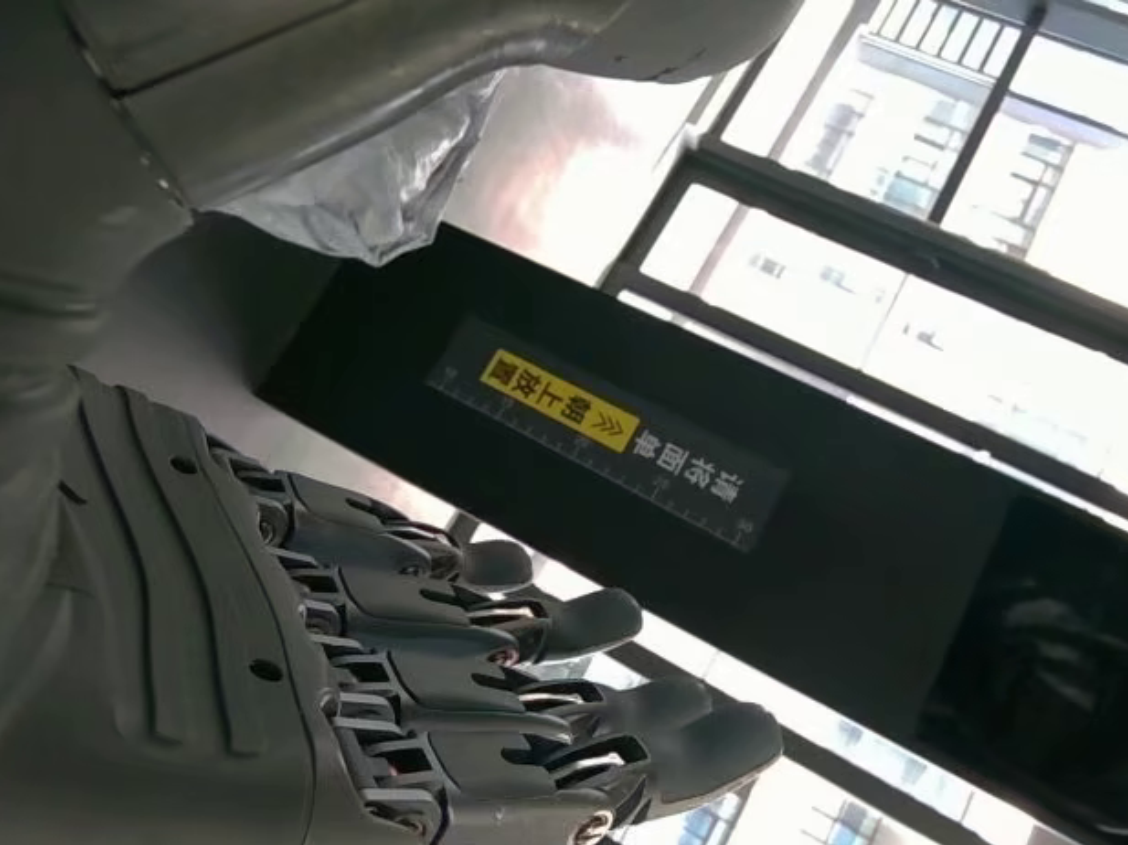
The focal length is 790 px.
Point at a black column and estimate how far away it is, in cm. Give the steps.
Position in the image: (748, 547)
Edges: (771, 675), (887, 423)
Span in pixels = sqrt((887 - 771)**2 + (675 - 423)**2) = 277 px
Actual span ~ 14.7 cm
Depth = focal length * actual span / span in pixels = 790 * 14.7 / 277 = 41.9 cm
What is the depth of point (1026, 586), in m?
0.397
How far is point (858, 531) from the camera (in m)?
0.408
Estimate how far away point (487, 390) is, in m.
0.433
